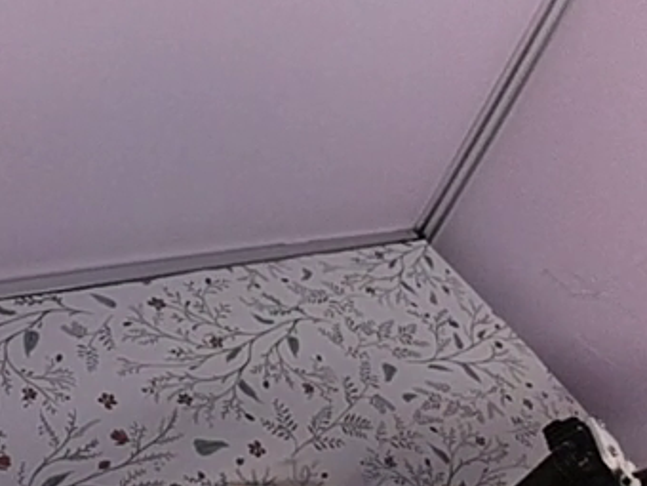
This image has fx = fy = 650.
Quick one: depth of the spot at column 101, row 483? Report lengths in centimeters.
47.3
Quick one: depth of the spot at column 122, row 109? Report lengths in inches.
22.5
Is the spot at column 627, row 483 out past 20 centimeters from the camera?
yes
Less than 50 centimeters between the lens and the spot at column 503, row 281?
no
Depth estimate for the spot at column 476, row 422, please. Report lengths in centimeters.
72.7
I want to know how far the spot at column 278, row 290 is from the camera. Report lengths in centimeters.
76.5
